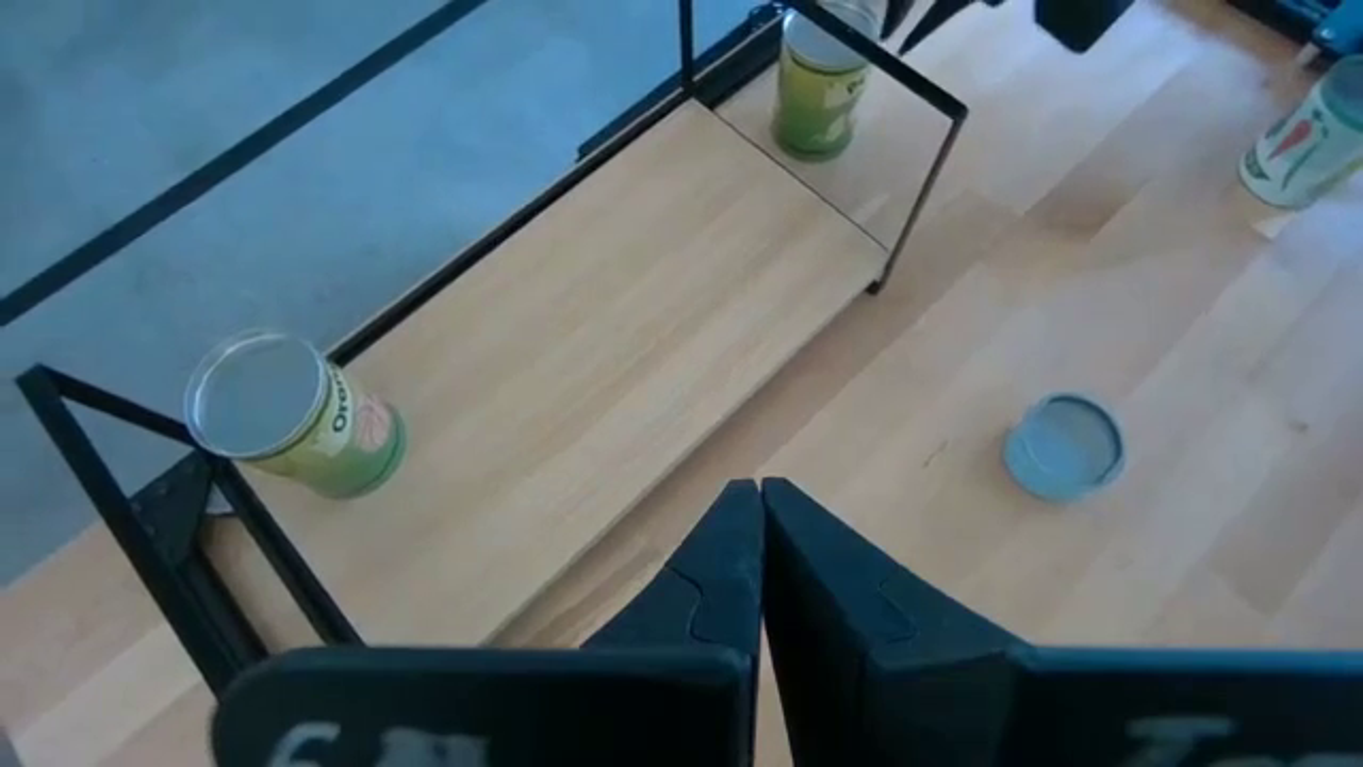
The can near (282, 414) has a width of 2.5 inches.
